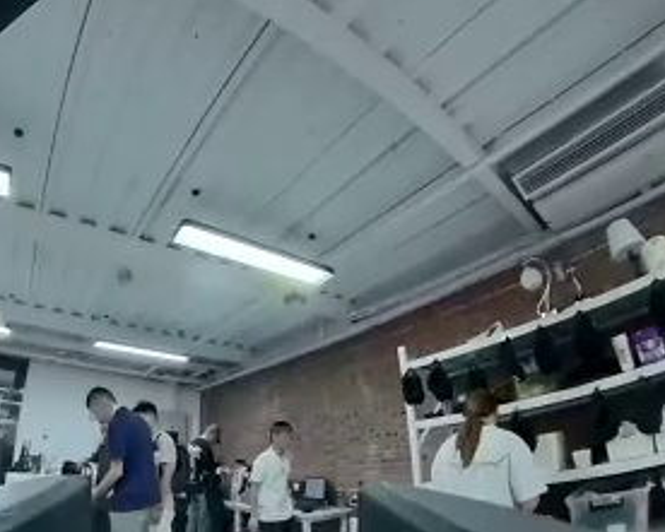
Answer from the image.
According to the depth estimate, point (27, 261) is 8.6 feet from the camera.
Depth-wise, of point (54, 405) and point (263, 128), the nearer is point (263, 128).
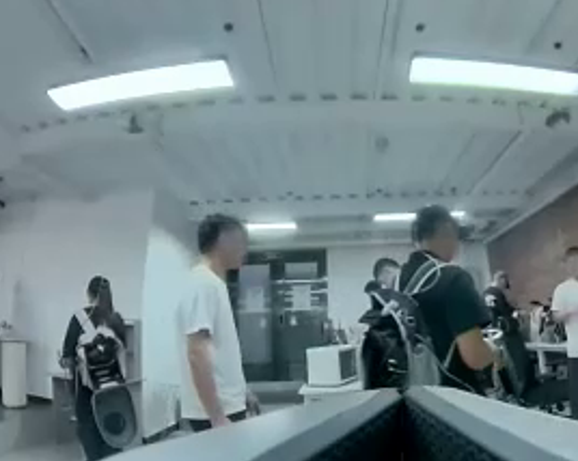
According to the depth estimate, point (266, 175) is 12.9 feet from the camera.
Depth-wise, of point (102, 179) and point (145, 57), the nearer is point (145, 57).
